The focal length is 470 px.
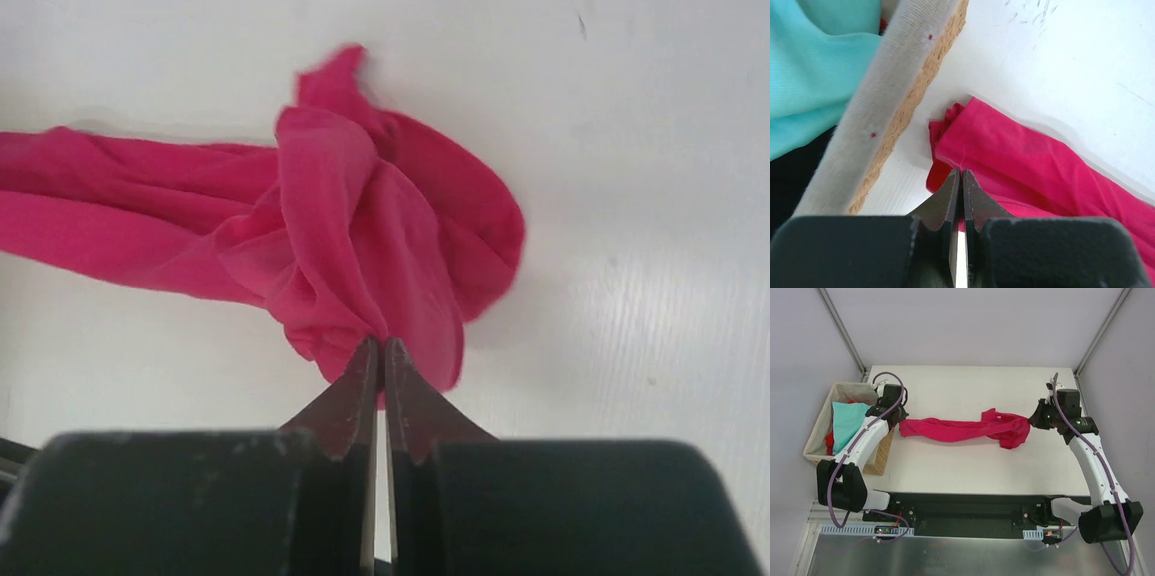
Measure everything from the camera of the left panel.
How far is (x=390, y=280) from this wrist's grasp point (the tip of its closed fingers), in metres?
0.09

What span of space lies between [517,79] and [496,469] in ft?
1.06

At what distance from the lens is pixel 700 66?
0.889 ft

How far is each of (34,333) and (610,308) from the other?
54.8cm

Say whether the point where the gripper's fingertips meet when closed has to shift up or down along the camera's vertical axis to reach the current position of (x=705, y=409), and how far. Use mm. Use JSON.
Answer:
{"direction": "down", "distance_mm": 54}

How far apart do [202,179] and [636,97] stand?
318mm

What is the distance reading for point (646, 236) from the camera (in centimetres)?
28.8

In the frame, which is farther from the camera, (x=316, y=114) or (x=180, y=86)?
(x=180, y=86)

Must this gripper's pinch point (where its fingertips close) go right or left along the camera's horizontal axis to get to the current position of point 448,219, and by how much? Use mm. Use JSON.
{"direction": "right", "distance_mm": 43}

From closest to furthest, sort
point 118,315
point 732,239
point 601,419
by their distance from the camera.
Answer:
point 732,239, point 601,419, point 118,315

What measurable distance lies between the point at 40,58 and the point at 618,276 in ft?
1.80

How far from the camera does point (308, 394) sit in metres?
0.38

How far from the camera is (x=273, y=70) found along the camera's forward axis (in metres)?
0.36

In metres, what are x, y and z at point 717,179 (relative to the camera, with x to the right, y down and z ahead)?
(0.195, -0.068, 0.273)

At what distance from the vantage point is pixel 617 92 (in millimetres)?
286

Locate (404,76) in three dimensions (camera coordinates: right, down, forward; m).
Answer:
(0.013, -0.154, 0.329)

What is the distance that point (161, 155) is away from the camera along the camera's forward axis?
0.39 meters

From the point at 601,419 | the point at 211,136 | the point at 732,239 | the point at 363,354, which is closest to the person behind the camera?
the point at 363,354

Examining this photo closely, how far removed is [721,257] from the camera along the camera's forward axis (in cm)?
27.6

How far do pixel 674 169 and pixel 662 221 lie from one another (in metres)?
0.03

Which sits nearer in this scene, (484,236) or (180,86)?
(484,236)

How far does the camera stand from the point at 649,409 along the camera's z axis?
0.30 m

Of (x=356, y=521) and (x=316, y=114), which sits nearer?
(x=356, y=521)

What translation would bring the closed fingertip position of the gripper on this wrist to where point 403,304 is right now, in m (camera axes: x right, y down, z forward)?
(0.010, -0.013, 0.076)

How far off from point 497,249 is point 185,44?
0.31 m

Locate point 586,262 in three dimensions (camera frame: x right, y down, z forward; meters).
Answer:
(0.129, -0.021, 0.301)

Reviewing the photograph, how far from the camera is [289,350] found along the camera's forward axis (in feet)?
1.25
